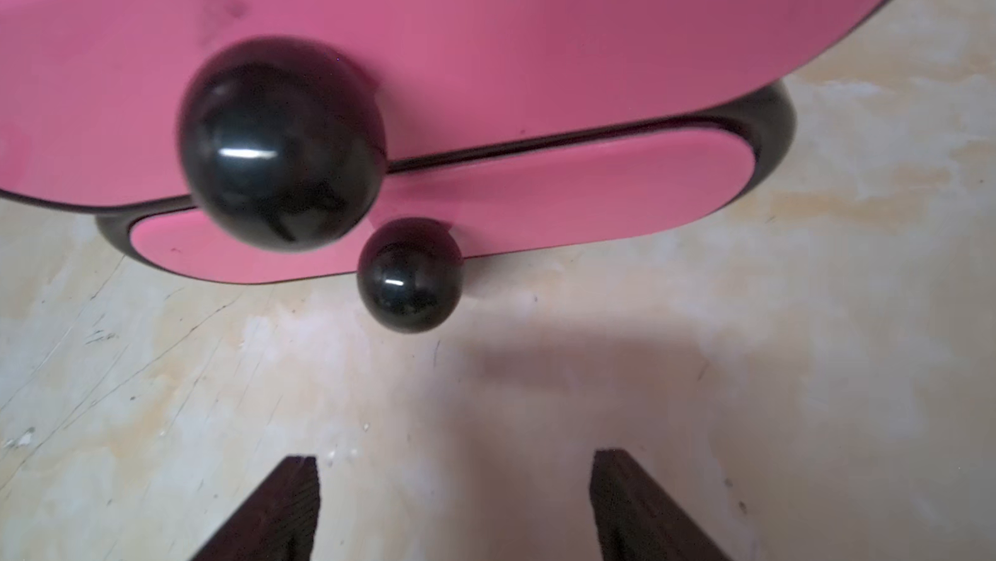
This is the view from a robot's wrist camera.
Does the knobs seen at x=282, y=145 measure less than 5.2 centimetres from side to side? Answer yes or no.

yes

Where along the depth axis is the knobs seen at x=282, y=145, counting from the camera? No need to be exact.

~6 centimetres

